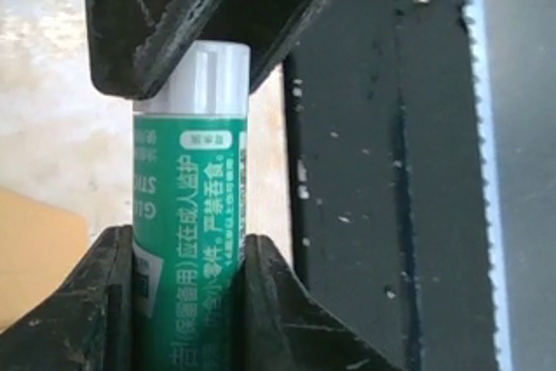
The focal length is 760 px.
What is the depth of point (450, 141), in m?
0.385
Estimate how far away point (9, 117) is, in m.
0.282
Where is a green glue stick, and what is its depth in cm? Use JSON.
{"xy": [192, 117], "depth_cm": 11.9}
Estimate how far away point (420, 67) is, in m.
0.381
